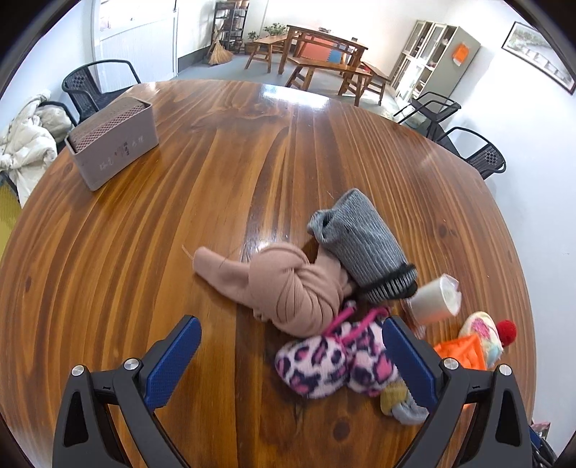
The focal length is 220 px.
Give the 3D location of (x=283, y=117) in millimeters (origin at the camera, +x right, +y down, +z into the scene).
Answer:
(-12, -214, 304)

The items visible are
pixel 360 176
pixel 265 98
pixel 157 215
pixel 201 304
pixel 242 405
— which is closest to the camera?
pixel 242 405

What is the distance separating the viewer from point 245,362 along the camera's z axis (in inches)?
5.68

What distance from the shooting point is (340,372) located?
4.82 inches

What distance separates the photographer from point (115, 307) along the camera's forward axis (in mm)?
134

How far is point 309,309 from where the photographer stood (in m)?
0.12

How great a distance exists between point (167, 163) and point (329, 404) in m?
0.29

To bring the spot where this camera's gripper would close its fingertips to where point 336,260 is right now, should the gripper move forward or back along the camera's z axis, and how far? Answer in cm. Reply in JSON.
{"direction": "forward", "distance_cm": 3.8}

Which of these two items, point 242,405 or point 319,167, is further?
point 319,167

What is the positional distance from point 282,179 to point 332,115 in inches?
8.72

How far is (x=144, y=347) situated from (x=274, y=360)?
0.329ft

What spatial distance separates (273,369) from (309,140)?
0.28m

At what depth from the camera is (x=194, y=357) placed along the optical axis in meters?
0.14

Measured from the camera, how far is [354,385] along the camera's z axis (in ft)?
0.42

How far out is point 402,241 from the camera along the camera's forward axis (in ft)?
0.77

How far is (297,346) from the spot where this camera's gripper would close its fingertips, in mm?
25

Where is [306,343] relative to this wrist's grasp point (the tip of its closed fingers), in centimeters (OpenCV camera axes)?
(1.0, 2.3, 0.1)

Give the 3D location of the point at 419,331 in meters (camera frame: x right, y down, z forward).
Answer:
(0.128, 0.079, 0.184)

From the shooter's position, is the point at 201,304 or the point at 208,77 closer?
the point at 201,304

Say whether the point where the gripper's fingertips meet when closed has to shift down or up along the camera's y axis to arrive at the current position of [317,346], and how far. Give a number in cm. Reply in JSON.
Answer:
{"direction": "down", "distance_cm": 2.3}

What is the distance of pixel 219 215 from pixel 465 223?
0.39 m

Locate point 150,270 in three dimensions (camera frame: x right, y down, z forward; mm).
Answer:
(-117, 15, 157)

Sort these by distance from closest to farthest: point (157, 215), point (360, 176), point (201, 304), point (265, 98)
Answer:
point (201, 304), point (157, 215), point (360, 176), point (265, 98)

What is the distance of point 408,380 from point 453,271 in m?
0.23

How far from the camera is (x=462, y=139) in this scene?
1.75 metres

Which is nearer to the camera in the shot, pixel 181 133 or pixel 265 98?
pixel 181 133

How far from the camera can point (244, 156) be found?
0.24m
